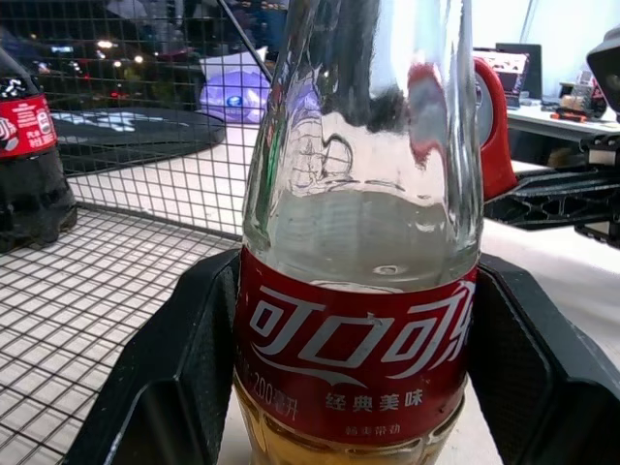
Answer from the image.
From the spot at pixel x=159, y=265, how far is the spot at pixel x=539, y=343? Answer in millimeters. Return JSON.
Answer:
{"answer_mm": 242}
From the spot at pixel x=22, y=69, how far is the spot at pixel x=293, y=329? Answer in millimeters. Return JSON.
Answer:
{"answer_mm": 279}
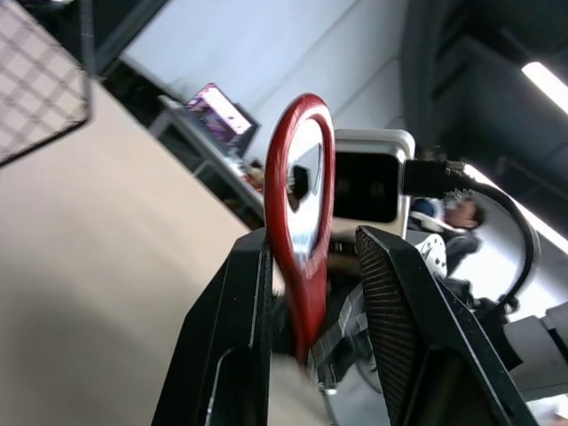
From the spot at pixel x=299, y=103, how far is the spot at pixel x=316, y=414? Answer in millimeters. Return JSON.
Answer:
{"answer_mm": 291}
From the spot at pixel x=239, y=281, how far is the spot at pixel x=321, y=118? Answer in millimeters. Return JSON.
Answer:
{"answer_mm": 49}
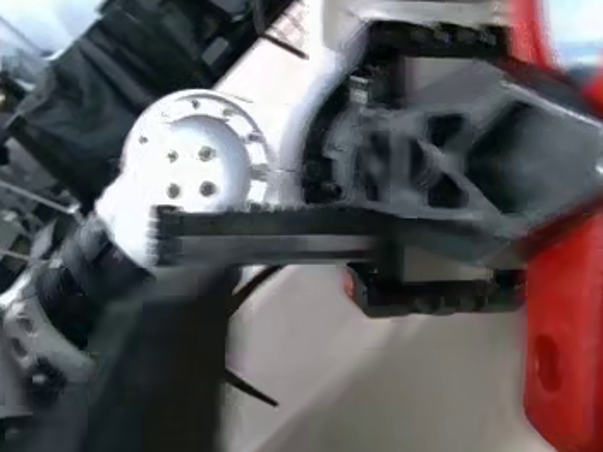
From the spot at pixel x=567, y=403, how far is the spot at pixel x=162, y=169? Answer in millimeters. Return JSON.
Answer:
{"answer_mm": 189}
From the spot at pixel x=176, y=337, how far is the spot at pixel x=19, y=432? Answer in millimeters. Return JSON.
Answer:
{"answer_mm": 247}
